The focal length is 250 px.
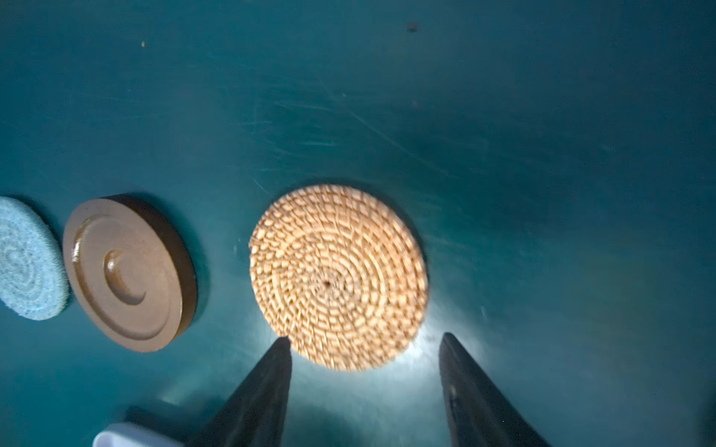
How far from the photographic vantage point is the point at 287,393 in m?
0.093

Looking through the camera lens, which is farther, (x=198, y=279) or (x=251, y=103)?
(x=198, y=279)

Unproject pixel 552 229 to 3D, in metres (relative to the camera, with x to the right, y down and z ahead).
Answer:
(0.089, 0.010, 0.116)

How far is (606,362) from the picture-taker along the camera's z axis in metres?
0.120

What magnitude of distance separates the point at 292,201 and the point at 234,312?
0.305 ft

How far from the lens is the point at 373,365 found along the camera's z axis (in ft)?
0.496

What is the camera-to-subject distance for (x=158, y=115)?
0.159 metres

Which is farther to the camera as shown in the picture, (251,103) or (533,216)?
(251,103)

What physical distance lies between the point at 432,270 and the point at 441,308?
0.070 feet

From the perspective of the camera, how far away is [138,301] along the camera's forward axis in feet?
0.616

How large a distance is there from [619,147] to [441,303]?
0.332 feet

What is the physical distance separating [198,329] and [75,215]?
4.58 inches

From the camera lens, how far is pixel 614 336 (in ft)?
0.385

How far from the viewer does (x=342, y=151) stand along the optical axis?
0.439 feet

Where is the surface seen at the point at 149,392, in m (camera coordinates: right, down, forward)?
(-0.182, 0.153, 0.218)

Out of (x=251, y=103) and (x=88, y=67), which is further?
(x=88, y=67)

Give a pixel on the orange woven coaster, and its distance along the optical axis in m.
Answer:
(336,276), 0.146 m

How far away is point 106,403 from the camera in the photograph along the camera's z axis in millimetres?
238
